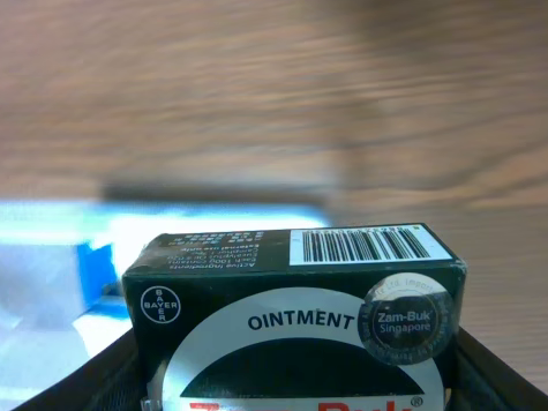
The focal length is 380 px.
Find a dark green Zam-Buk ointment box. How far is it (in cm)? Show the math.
Position in the image: (295, 321)
Endpoints: (133, 319), (458, 319)
Size in pixels = 458 - 133 = 325 px
Real size ≈ 5.9 cm
Depth = focal length · real size / size in pixels = 380 · 5.9 / 325 = 6.9 cm
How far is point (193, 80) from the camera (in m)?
0.259
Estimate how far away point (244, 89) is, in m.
0.257
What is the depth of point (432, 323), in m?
0.066
